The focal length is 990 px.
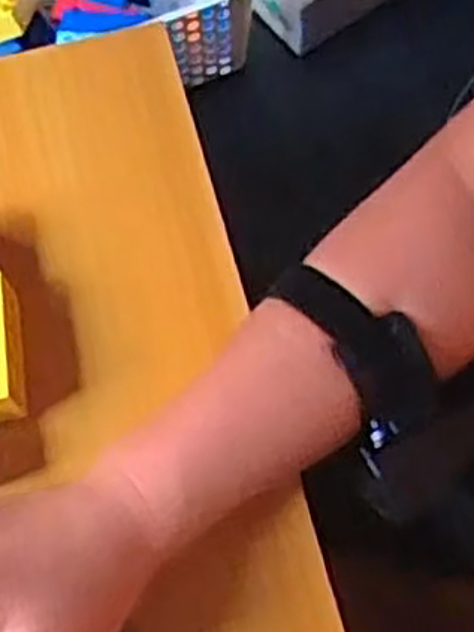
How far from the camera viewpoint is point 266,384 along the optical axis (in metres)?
0.42

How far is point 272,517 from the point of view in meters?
0.44

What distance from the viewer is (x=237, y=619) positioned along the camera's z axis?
0.43m

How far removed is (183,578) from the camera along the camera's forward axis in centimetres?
43.9

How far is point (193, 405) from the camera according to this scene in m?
0.42

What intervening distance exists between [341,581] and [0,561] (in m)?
0.26

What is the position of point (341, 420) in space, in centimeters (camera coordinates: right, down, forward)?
(4.6, 4.5, 43.3)

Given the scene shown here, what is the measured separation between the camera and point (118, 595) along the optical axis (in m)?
0.39

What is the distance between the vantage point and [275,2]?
2.461 feet

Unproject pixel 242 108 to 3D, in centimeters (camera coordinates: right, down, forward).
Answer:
(0.5, -16.6, 78.3)

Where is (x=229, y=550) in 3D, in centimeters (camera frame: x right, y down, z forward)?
(-0.3, 10.2, 43.8)

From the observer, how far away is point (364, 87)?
807mm

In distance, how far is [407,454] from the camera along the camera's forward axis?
0.44m
